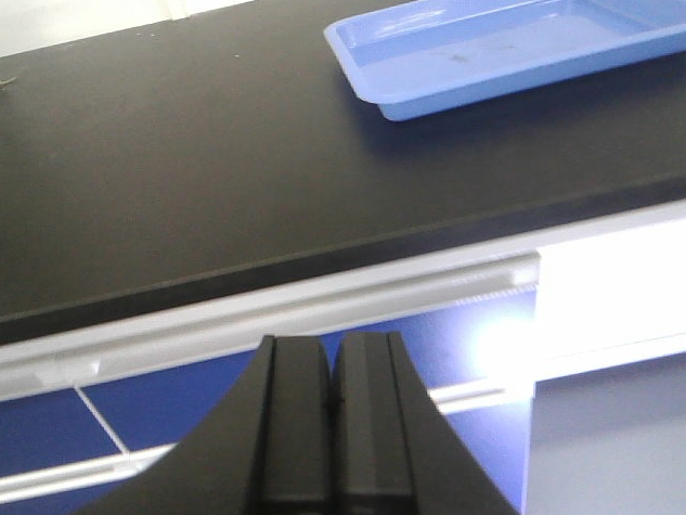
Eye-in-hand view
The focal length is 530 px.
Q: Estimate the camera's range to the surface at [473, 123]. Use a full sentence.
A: The depth of the surface at [473, 123] is 43 cm.
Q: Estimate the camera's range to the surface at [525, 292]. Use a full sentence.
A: The depth of the surface at [525, 292] is 43 cm.
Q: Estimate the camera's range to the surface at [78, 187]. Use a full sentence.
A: The depth of the surface at [78, 187] is 48 cm.
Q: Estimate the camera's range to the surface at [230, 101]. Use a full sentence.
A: The depth of the surface at [230, 101] is 57 cm.
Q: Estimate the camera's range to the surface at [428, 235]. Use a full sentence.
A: The depth of the surface at [428, 235] is 34 cm.
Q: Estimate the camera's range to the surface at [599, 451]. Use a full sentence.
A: The depth of the surface at [599, 451] is 101 cm.
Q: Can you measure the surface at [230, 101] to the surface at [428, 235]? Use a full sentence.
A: The actual distance between the surface at [230, 101] and the surface at [428, 235] is close to 32 cm.
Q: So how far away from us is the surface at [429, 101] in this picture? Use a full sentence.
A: Looking through the camera, the surface at [429, 101] is about 43 cm away.
